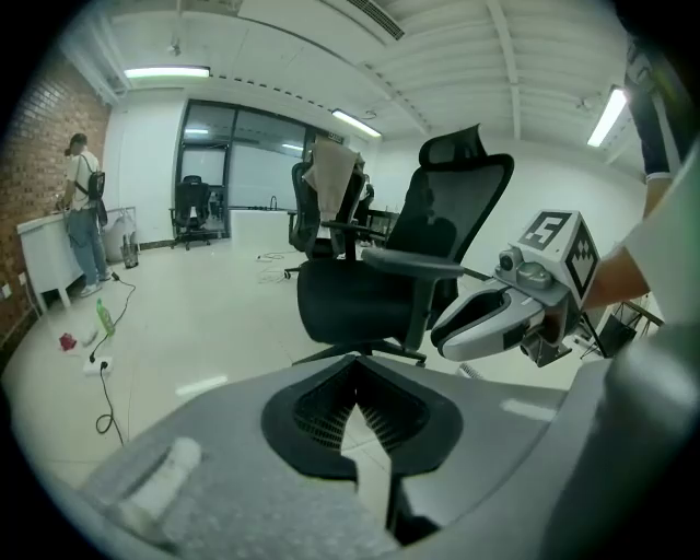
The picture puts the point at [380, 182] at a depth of 3.72 m.
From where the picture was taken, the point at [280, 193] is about 3.13 m away.
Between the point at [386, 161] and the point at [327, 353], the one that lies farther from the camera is the point at [386, 161].
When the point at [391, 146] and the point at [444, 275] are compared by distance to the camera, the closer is the point at [444, 275].
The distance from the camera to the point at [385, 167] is 3.55 m.
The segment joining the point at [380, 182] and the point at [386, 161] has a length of 0.55 m.
